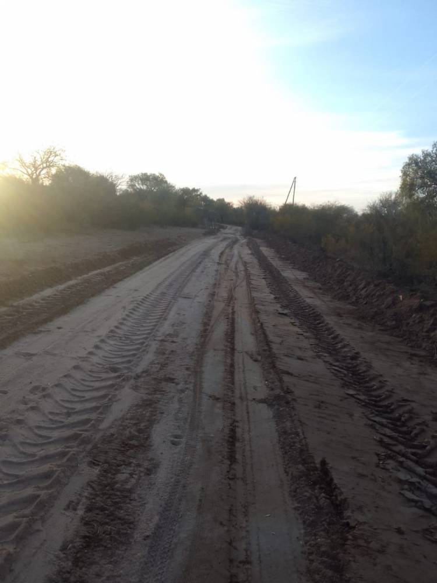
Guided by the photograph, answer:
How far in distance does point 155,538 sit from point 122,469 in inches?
42.2

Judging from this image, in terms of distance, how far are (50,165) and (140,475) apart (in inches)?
1375

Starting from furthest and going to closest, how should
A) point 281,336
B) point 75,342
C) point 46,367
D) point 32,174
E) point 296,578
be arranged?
point 32,174 → point 281,336 → point 75,342 → point 46,367 → point 296,578

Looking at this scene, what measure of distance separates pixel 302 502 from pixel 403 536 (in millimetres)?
876

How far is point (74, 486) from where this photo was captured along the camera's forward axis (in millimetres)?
4445

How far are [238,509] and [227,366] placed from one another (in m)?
3.86

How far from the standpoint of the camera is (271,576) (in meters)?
3.59

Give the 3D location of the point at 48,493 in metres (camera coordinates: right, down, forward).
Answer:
(-1.46, 1.73, 4.29)

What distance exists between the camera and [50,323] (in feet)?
32.1

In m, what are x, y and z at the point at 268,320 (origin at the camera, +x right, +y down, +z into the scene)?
(1.20, 0.69, 11.99)

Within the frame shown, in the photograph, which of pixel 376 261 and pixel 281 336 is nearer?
pixel 281 336

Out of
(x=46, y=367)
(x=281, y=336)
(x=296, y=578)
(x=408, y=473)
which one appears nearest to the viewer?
(x=296, y=578)

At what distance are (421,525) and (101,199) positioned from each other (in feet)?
124

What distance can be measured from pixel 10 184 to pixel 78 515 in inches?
1134

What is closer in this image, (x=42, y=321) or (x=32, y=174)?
(x=42, y=321)

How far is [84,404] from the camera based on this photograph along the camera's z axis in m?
6.19

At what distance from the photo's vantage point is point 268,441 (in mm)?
5707

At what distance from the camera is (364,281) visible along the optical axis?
1722 centimetres

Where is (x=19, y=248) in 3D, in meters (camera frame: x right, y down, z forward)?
(-7.73, -1.66, 19.42)

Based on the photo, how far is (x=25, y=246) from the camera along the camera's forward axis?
2044 centimetres

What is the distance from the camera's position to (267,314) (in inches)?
501

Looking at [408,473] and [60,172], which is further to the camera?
[60,172]

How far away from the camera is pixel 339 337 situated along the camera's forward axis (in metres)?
11.0
